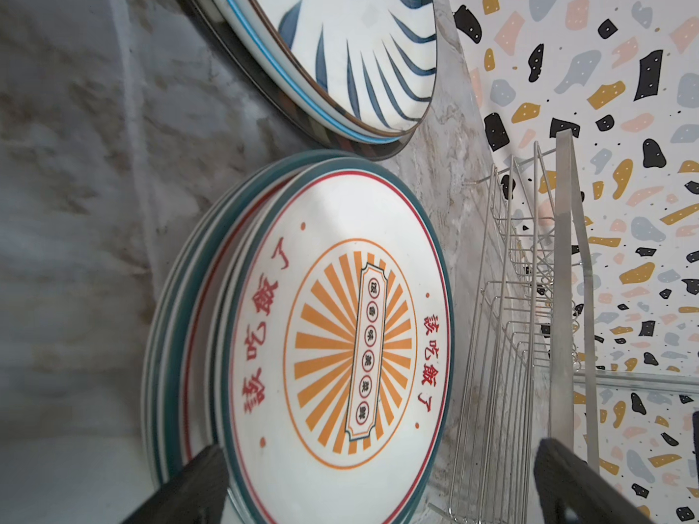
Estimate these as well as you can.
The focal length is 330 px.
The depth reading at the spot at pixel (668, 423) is 668 mm.
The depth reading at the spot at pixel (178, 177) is 145 mm.
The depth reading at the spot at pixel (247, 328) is 120 mm.
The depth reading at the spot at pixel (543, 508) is 83 mm.
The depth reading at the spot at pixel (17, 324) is 107 mm.
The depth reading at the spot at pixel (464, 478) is 333 mm.
